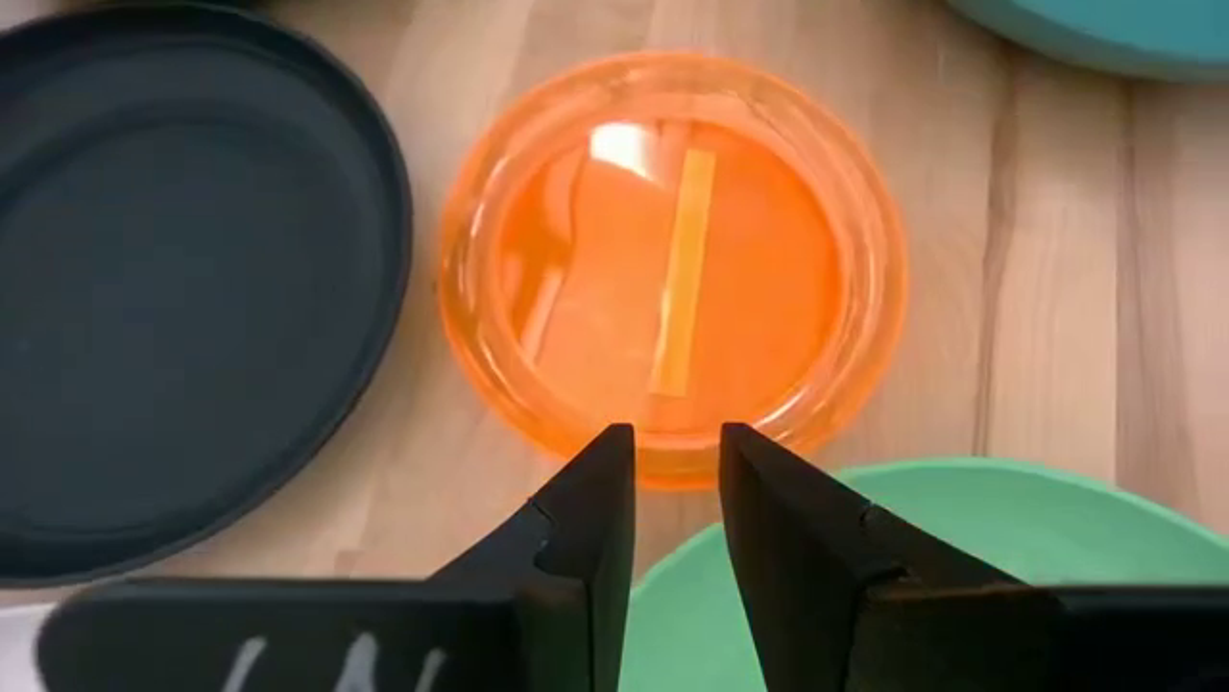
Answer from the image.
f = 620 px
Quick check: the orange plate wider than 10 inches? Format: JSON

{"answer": false}

